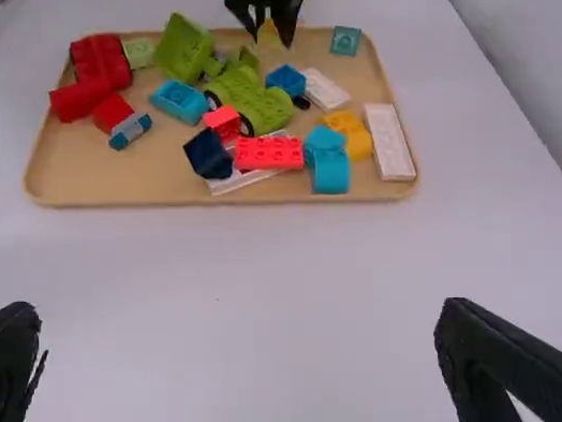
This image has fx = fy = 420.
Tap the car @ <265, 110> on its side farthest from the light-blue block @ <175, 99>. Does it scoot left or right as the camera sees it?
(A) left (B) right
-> (A) left
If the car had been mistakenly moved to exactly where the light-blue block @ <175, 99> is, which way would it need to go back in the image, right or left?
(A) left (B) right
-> (B) right
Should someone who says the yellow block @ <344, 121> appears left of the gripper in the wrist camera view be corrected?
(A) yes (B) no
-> (A) yes
